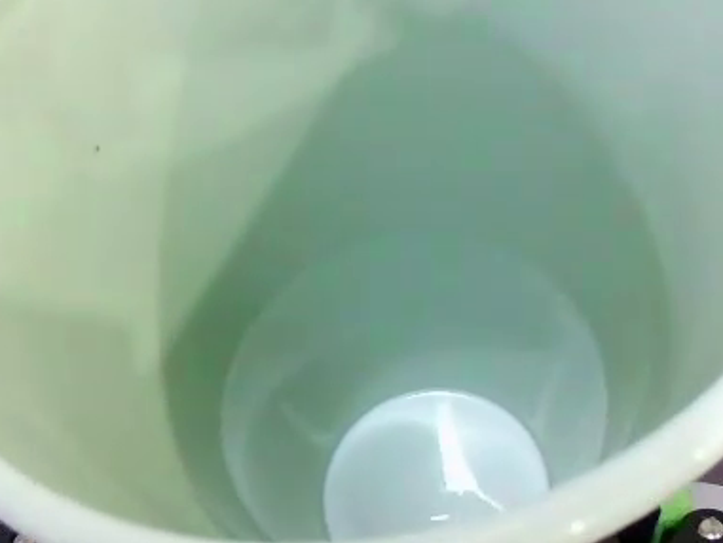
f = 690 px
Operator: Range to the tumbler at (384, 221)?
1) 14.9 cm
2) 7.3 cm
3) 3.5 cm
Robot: 1
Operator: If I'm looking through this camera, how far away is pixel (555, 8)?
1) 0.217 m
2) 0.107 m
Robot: 2
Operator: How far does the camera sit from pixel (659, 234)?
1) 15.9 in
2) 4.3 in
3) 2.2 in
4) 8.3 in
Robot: 2
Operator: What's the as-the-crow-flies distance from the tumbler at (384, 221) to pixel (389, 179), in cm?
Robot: 1.0 cm
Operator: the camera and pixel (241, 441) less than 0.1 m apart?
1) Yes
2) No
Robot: 2
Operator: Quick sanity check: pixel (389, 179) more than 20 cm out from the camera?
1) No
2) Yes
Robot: 1
